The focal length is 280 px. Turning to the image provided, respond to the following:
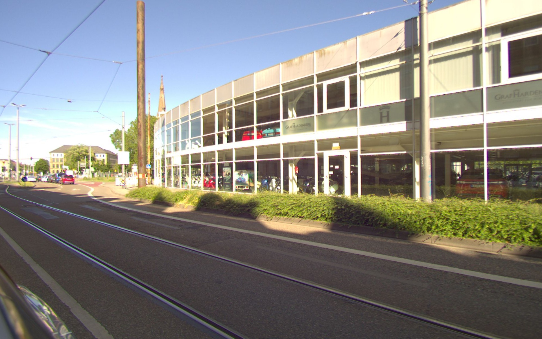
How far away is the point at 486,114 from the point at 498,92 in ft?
2.40

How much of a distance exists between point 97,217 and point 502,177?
14.9m

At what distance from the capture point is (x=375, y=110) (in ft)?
38.3

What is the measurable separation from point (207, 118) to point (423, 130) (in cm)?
1792

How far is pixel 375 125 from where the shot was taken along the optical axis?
11.7 m

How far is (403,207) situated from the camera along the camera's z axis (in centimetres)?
653

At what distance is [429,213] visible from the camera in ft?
20.2

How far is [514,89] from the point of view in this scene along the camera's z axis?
28.9 feet

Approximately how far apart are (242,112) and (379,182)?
13945mm

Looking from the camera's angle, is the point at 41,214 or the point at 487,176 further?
the point at 487,176

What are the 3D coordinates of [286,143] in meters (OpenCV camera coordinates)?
(1.09, -1.38, 15.90)

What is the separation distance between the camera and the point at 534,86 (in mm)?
8501

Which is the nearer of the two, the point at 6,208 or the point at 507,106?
the point at 507,106

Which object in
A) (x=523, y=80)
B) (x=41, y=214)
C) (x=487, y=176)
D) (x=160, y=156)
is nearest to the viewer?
(x=523, y=80)

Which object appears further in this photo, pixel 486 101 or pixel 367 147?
pixel 367 147

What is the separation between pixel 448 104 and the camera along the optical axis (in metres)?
9.96

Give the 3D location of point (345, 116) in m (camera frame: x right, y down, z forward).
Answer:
(3.54, -2.26, 12.65)

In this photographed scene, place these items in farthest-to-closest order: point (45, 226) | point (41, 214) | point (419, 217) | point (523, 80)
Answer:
point (41, 214)
point (523, 80)
point (45, 226)
point (419, 217)

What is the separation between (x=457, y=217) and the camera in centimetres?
584

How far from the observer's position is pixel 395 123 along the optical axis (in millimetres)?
11131

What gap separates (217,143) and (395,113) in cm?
1189

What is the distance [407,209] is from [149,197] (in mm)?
13203

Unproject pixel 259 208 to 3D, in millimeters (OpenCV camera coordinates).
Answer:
(-238, 1293, 9332)
